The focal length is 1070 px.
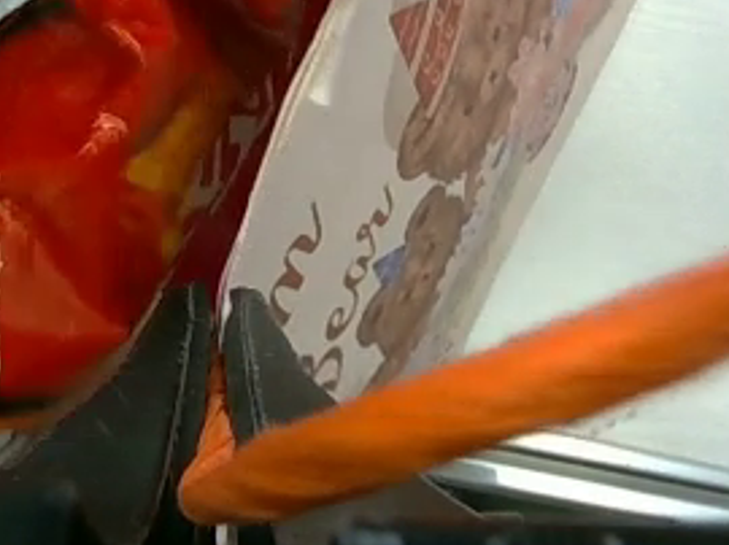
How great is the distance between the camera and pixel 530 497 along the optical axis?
0.419 meters

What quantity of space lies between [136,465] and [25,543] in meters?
0.050

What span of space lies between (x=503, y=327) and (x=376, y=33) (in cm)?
27.8

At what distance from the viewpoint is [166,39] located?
0.135 meters

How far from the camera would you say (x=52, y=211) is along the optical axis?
5.25 inches

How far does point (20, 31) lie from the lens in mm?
136

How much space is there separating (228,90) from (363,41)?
0.066 ft

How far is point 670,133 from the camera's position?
412 mm

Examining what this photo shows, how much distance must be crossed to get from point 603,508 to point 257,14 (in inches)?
4.52

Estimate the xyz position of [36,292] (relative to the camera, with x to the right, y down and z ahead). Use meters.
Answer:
(-0.042, 0.003, 0.133)

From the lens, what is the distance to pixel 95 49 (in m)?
0.135

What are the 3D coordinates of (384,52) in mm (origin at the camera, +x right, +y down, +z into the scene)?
(3, -33, 156)

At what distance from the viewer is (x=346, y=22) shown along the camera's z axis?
0.143m

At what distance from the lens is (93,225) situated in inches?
5.33
